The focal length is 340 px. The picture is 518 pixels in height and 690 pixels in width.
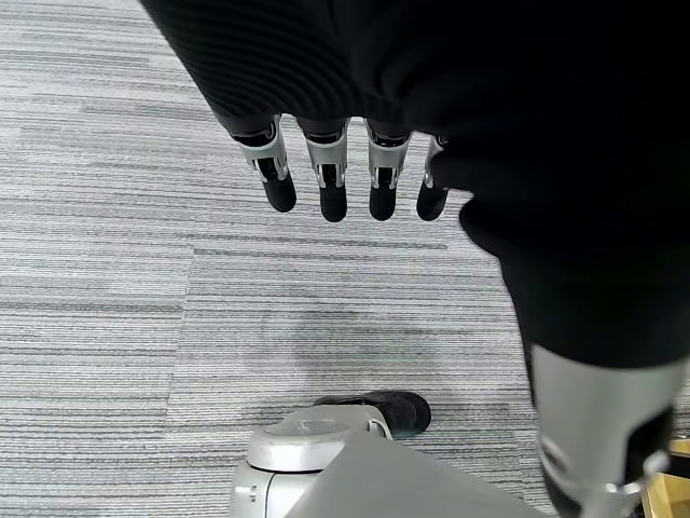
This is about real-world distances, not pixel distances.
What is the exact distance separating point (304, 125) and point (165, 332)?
0.46m

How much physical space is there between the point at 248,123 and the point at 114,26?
0.84 meters

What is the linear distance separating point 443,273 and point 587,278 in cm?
52.3

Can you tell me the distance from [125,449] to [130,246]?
0.955ft

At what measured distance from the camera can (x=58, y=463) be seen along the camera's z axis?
1.438 feet

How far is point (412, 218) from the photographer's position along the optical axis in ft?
1.97

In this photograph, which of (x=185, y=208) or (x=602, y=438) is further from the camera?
(x=185, y=208)

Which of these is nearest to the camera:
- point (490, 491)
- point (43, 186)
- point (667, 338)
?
point (667, 338)

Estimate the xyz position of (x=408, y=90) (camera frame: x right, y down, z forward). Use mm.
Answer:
(10, -34, 62)

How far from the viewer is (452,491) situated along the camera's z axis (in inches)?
5.56

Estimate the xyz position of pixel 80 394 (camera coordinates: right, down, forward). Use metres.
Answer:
(-0.374, 0.159, 0.464)

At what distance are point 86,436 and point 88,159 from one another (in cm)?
43.3

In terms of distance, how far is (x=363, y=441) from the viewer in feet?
0.66

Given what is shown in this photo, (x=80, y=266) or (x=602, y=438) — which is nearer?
(x=602, y=438)

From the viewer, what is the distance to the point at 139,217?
0.54 metres

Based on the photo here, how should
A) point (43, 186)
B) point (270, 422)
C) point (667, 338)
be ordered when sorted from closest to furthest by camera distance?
point (667, 338), point (270, 422), point (43, 186)

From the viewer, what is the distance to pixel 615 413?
7.2 centimetres

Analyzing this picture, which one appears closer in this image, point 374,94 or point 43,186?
point 374,94

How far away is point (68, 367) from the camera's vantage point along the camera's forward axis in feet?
1.54

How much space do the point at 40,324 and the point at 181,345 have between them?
20.0 cm

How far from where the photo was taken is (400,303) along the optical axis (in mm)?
545

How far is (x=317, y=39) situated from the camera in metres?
0.07

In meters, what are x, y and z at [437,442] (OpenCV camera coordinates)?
(0.122, 0.237, 0.487)
